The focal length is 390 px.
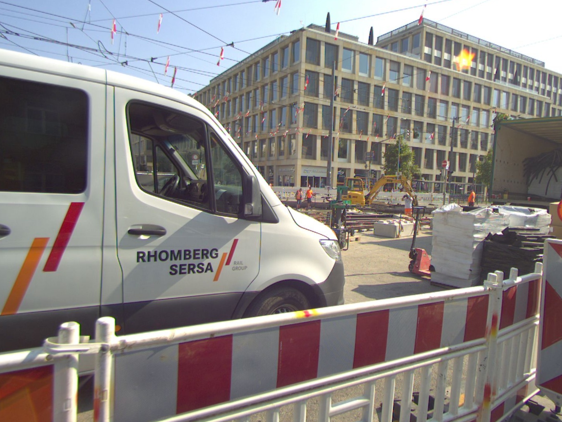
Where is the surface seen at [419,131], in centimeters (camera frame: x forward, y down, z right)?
(5766, -1155, 2099)

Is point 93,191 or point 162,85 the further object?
point 162,85

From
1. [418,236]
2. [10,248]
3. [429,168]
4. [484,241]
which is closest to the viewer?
[10,248]

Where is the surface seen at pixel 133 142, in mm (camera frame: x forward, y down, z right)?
(2623, -445, -990)

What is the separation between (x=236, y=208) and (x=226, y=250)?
1.04 feet

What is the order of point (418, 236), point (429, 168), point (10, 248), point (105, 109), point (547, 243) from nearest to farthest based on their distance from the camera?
point (10, 248), point (105, 109), point (547, 243), point (418, 236), point (429, 168)

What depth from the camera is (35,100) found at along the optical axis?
2.35 meters

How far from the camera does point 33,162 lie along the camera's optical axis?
7.67ft

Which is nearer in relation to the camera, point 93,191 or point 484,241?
point 93,191

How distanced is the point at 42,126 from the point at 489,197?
1305 cm

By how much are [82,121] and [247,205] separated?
1.20 m

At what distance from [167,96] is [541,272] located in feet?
9.60

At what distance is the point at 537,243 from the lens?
9.15 ft

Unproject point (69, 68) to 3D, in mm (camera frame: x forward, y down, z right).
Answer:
(2475, -864, -1332)

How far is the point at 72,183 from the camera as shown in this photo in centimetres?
245

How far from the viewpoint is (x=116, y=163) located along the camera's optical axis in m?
2.57

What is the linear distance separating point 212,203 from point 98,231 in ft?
2.61

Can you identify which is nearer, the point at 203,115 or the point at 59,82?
the point at 59,82

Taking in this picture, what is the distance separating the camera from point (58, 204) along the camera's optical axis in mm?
2410

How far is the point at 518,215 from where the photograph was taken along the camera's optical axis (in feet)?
21.4

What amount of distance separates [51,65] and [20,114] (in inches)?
13.7

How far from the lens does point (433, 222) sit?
6.39m

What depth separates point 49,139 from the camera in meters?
2.37
